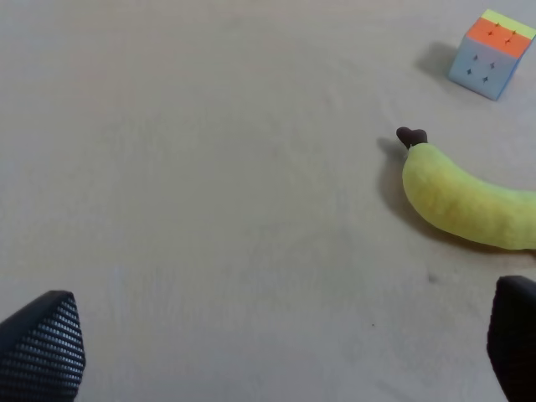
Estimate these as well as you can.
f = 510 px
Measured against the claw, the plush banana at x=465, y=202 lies right.
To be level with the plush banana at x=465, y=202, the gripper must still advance 26 cm.
